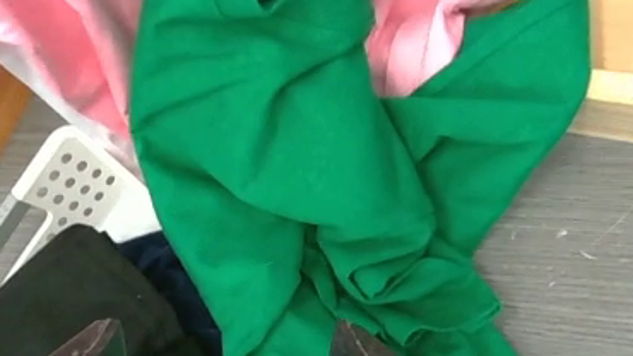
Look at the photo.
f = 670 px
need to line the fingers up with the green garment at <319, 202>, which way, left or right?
right
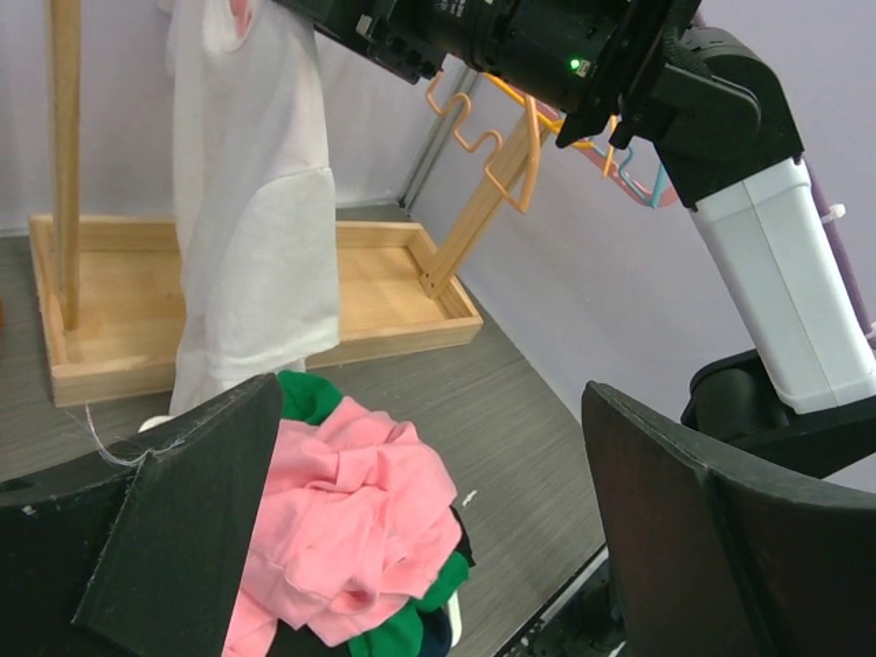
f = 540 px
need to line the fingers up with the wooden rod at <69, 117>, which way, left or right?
left
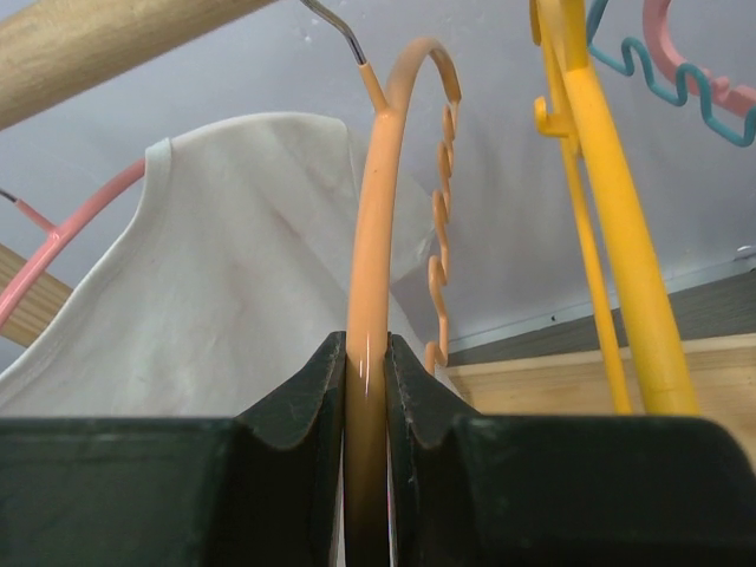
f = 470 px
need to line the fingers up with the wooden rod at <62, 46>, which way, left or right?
left
